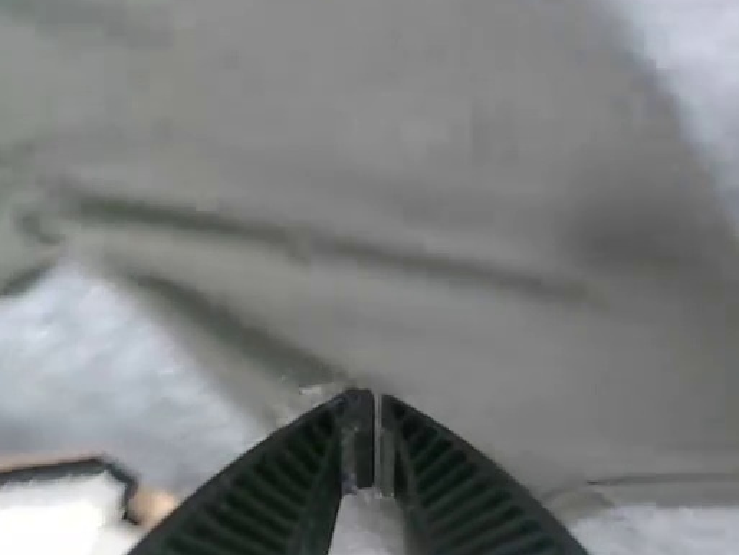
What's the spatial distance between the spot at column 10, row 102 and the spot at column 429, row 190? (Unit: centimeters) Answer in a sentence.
In the real scene, the spot at column 10, row 102 and the spot at column 429, row 190 are separated by 11.5 cm, point to point.
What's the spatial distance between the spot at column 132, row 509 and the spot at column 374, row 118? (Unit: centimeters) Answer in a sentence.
In the real scene, the spot at column 132, row 509 and the spot at column 374, row 118 are separated by 18.6 cm, point to point.
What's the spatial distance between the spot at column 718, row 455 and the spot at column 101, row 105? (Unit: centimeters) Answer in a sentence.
In the real scene, the spot at column 718, row 455 and the spot at column 101, row 105 are separated by 21.2 cm, point to point.
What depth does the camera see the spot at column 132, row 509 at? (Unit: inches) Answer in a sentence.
The spot at column 132, row 509 lies at roughly 10.2 in from the camera.
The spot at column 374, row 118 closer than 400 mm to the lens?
yes
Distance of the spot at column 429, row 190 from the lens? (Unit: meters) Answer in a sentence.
The depth of the spot at column 429, row 190 is 0.175 m.
